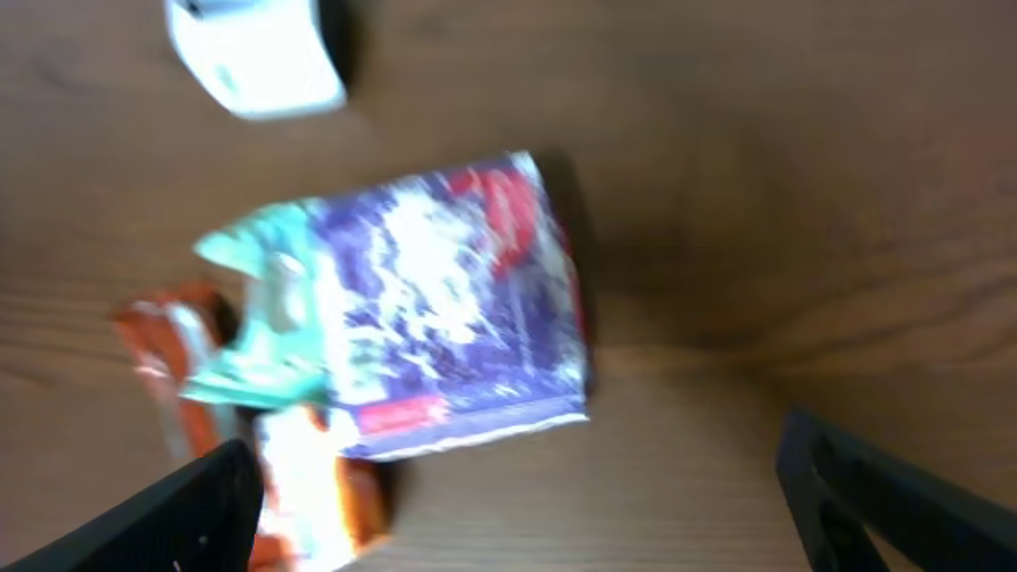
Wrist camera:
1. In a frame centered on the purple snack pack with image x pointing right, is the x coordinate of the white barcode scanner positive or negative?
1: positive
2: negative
2
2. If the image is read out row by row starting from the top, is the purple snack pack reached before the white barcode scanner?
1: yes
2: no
2
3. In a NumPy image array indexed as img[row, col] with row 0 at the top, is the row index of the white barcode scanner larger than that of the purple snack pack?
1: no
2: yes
1
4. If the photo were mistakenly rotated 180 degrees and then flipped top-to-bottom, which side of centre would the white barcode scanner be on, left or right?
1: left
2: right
2
